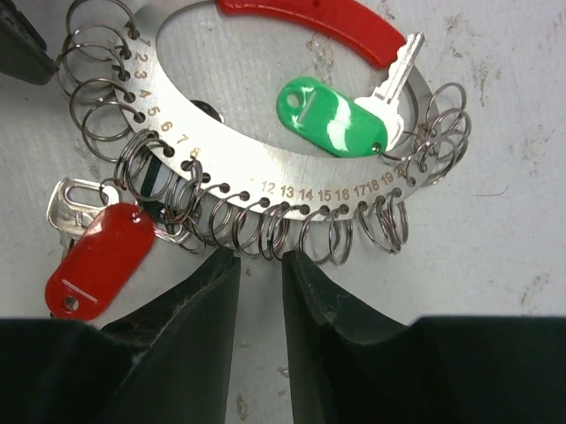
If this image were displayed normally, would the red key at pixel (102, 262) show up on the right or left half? left
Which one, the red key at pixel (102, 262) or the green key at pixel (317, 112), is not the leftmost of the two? the green key
